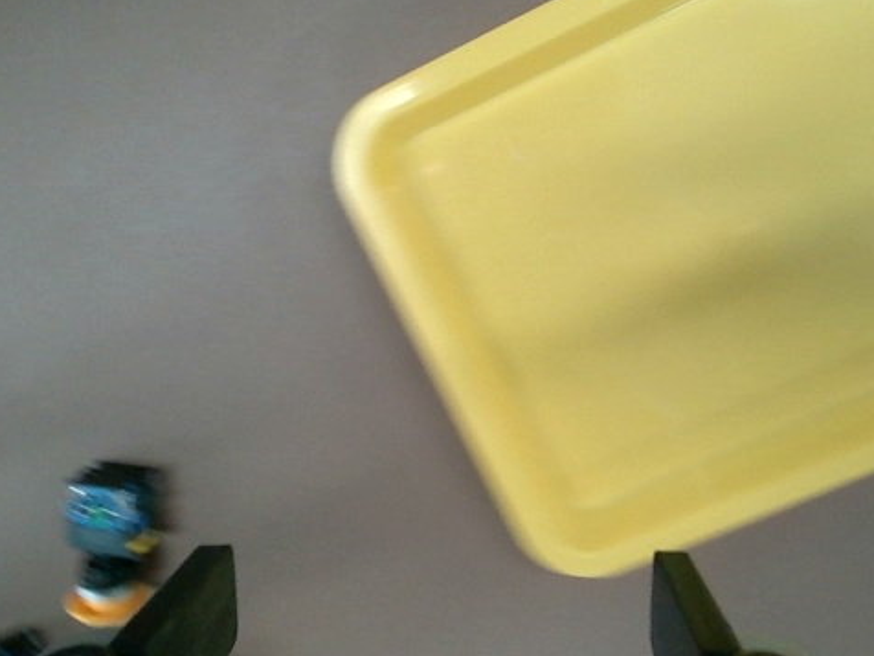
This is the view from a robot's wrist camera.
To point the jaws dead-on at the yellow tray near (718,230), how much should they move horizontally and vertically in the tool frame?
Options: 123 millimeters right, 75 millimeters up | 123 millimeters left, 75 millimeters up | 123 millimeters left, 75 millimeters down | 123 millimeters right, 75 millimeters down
123 millimeters right, 75 millimeters up
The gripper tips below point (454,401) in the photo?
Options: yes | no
yes
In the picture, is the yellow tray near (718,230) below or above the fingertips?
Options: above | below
above
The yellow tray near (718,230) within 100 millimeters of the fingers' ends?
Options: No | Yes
No
